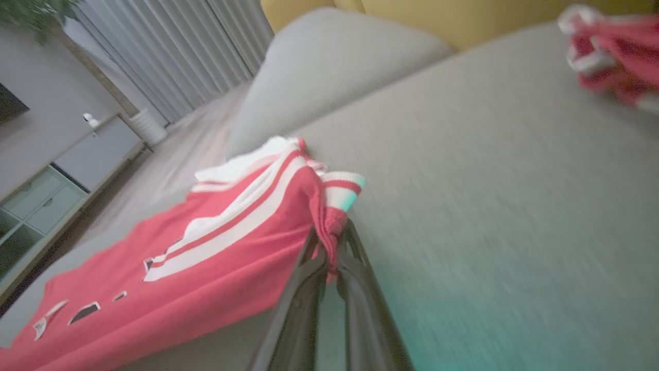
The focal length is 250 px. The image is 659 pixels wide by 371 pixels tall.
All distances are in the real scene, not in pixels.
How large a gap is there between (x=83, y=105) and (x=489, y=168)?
351.5 centimetres

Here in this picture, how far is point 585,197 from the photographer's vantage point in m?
0.131

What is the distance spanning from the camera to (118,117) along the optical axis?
241.6 centimetres

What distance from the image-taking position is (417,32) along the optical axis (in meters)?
0.551

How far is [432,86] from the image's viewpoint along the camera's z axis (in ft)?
0.926

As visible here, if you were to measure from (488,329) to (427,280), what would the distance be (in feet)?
0.112

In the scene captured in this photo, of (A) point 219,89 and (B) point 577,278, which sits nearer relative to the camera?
(B) point 577,278

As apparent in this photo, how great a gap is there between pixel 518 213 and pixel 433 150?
0.266 feet

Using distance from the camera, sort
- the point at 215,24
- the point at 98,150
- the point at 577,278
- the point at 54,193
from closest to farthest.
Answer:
1. the point at 577,278
2. the point at 54,193
3. the point at 98,150
4. the point at 215,24

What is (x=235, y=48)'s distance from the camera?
306.7 centimetres

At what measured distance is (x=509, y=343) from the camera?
107 millimetres

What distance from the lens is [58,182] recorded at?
1739 millimetres

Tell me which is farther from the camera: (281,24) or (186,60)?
(186,60)

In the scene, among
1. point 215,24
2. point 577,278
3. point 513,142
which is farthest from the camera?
point 215,24

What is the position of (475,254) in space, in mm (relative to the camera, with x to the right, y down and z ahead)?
(78, 26, 135)

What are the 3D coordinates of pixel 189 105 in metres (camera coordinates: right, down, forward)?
(-1.925, -1.381, 3.443)

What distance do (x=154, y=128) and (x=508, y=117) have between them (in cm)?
354.0

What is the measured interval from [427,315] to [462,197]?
0.256ft

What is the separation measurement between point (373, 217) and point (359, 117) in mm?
163

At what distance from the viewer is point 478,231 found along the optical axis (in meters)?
0.143

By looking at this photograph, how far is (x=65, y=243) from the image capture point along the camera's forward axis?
6.015 ft

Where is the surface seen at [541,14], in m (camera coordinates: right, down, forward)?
(0.341, -0.309, 0.389)
